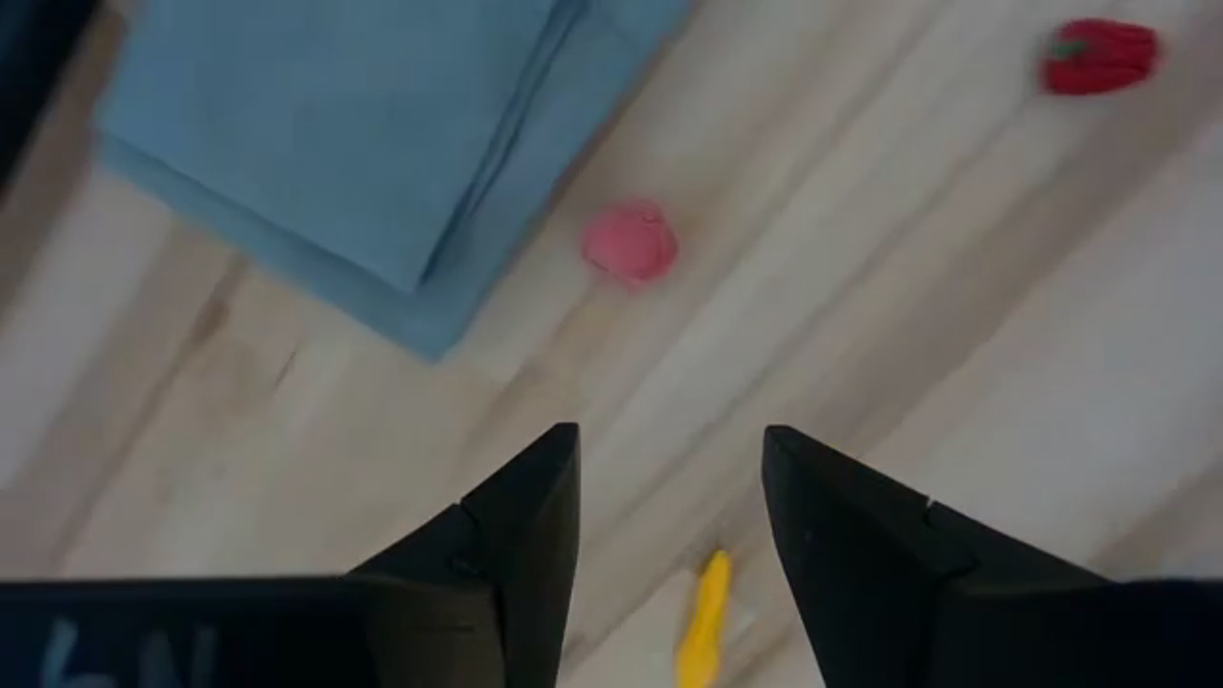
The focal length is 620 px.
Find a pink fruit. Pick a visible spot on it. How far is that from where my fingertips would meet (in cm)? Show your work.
Where the fingertips would meet: at (673, 458), depth ≈ 11.0 cm
Pink fruit: at (627, 243), depth ≈ 18.3 cm
Ahead = object depth - fingertip depth = 18.3 - 11.0 = 7.3 cm
Right of the fingertips ≈ -0.7 cm
Down from the fingertips ≈ -5.0 cm
Straight-line distance = sqrt(ahead^2 + right^2 + down^2) = sqrt(7.3^2 + (-0.7)^2 + (-5.0)^2) = 8.9 cm
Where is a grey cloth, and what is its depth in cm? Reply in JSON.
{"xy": [364, 132], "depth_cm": 16.9}
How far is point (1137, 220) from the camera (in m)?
0.20
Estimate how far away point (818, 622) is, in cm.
8.5
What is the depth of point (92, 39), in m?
0.17
